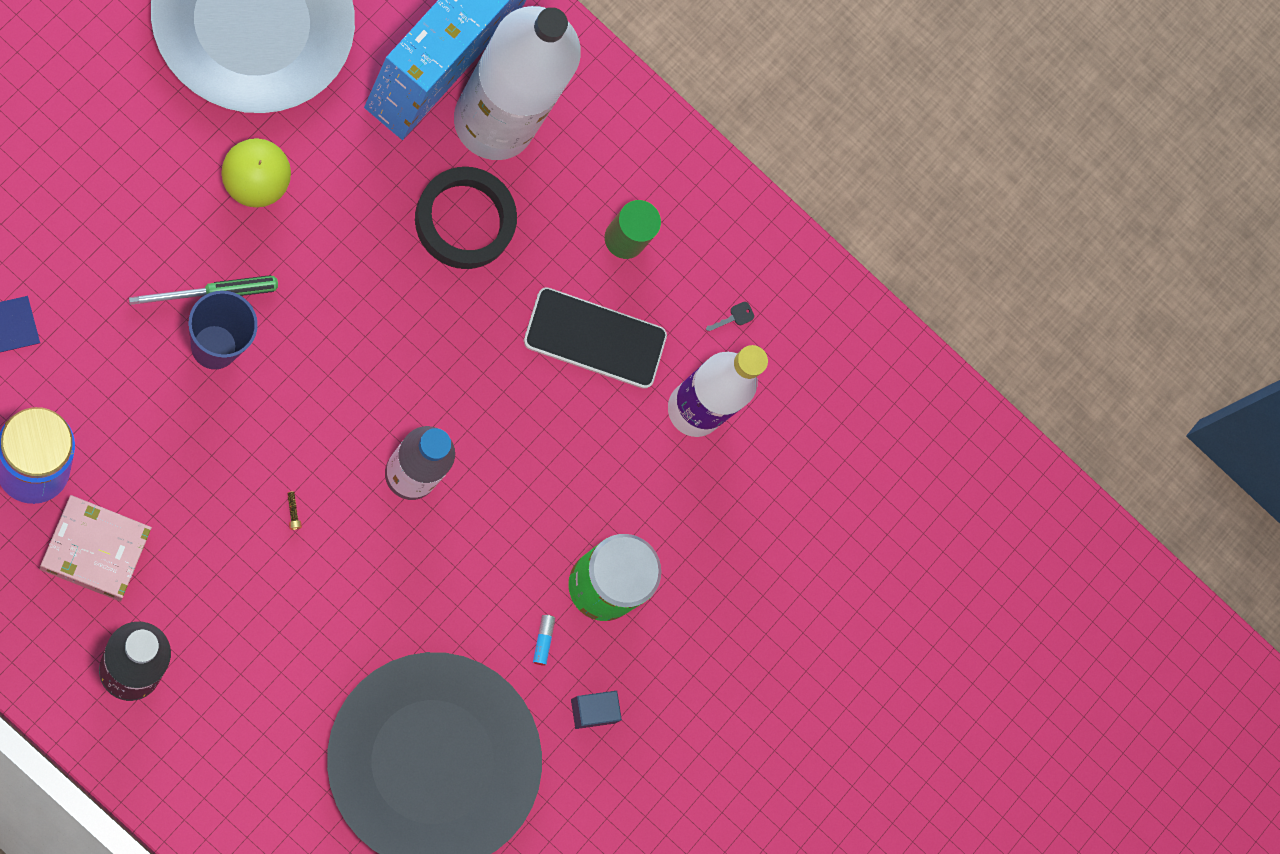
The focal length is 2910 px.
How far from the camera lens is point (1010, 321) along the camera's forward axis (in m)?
3.952

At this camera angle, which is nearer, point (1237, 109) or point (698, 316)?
point (698, 316)

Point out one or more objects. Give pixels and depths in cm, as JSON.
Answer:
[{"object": "block", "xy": [596, 709], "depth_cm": 293.6}, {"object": "jar", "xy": [35, 455], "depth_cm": 275.3}]

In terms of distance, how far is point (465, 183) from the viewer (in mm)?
3042

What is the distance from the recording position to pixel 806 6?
397.8cm

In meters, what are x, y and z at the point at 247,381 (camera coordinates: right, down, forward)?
(-0.399, -0.046, 2.958)

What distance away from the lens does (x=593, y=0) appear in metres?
3.909

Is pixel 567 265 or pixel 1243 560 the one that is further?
pixel 1243 560

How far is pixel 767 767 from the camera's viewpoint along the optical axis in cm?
300.0

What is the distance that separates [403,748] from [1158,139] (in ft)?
5.446

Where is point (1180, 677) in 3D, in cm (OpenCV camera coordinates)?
(58.1, 26.9, 312.3)

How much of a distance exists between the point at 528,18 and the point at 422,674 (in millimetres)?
663

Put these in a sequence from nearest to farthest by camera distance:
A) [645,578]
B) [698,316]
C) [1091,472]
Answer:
[645,578], [698,316], [1091,472]

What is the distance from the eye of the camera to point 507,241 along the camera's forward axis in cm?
302.5

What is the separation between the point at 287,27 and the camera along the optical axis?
3.039m

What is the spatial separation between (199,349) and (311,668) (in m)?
0.339

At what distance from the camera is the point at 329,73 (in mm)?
3025

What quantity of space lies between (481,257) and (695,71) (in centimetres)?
98.5
